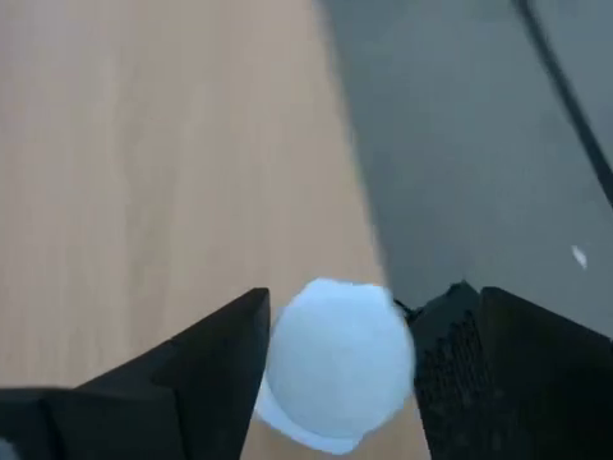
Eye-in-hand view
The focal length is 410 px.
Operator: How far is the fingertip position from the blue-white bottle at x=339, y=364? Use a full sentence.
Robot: The Euclidean distance from the gripper fingertips to the blue-white bottle at x=339, y=364 is 18 millimetres.
